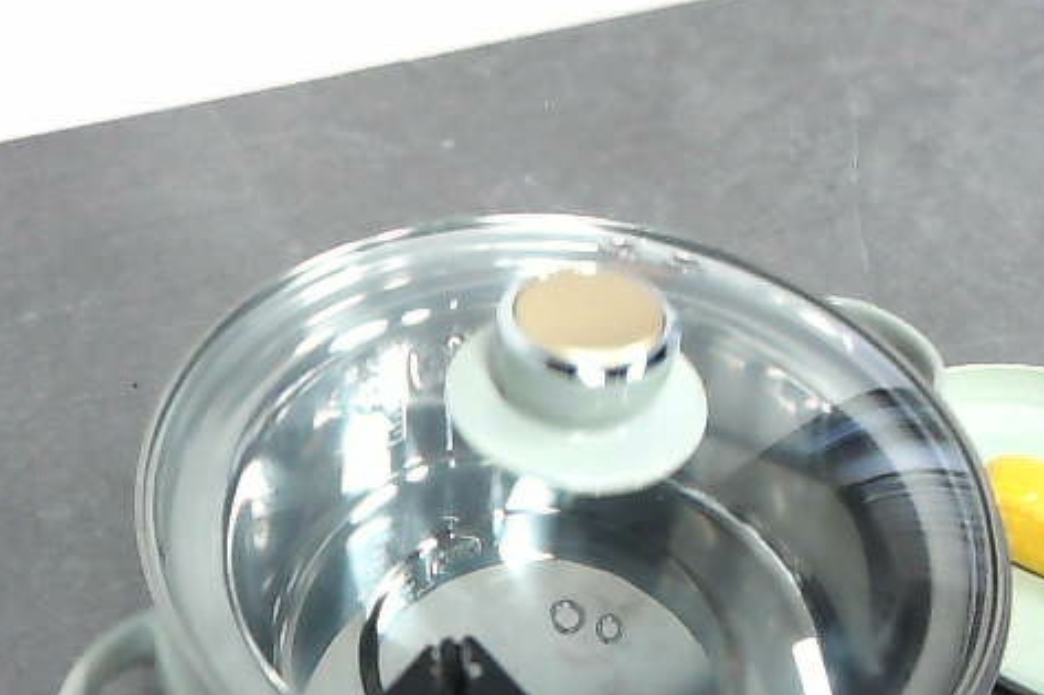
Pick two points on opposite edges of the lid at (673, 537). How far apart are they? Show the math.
Real size: about 23.3 cm
Edge pixels: (152, 434), (1003, 603)
Size in pixels = sqrt((1003 - 152)^2 + (603 - 434)^2) = 868 px
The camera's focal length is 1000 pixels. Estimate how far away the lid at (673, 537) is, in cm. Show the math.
Distance from the camera = focal length * real size / size in pixels = 1000 * 23.3 / 868 = 26.8 cm
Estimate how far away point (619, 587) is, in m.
0.363
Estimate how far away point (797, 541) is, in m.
0.318
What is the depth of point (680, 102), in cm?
75.3
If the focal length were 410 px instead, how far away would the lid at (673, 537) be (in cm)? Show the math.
Distance from the camera = focal length * real size / size in pixels = 410 * 23.3 / 868 = 11.0 cm
